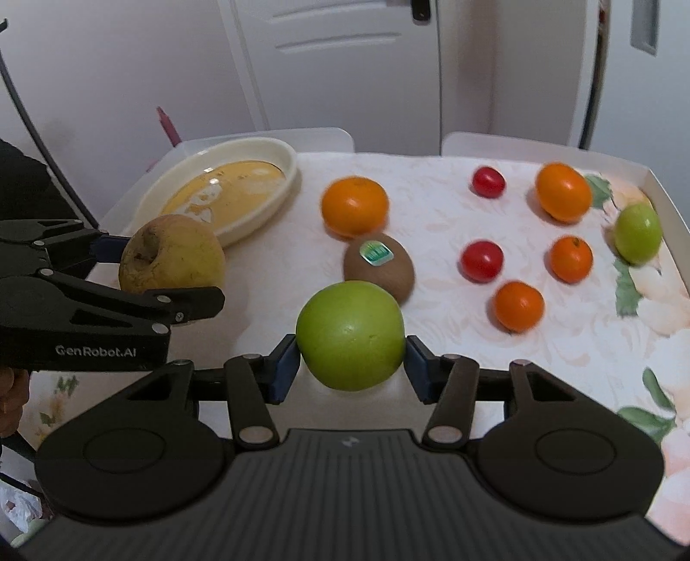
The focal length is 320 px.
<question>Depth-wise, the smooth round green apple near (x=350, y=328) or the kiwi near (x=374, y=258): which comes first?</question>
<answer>the smooth round green apple</answer>
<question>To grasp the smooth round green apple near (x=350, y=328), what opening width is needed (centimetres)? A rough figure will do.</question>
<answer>4 centimetres</answer>
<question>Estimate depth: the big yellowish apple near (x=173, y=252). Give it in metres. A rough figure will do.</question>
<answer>0.16 metres</answer>
